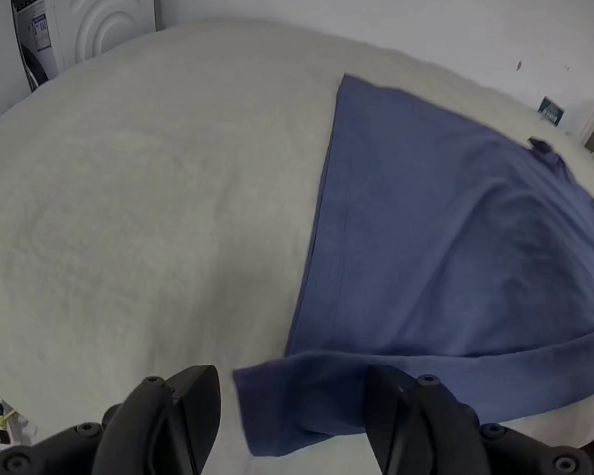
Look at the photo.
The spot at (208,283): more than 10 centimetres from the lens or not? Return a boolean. True
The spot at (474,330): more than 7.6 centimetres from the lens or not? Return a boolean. True
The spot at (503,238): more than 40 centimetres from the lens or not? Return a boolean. False
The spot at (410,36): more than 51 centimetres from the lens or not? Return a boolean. True
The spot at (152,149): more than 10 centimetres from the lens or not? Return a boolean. True
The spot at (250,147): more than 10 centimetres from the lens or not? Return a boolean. True
